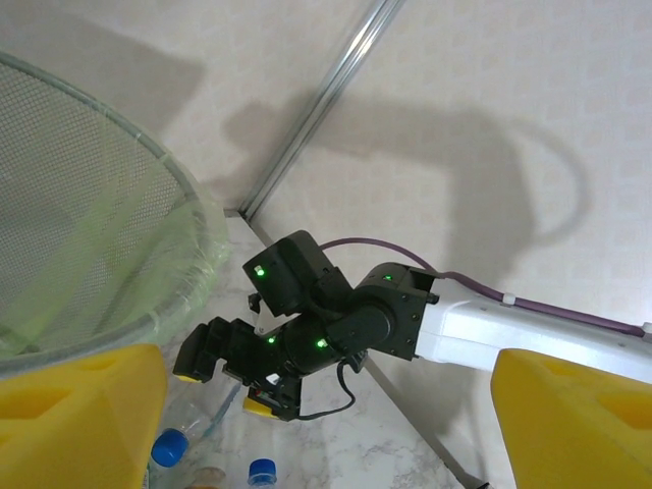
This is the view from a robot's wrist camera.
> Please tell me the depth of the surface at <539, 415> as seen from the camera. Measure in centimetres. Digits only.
7
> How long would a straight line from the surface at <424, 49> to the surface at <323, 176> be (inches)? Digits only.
12
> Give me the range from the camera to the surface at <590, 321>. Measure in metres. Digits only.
0.30
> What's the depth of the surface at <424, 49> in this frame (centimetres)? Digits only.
70
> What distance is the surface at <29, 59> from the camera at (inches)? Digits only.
16
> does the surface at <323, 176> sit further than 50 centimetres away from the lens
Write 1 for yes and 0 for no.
1
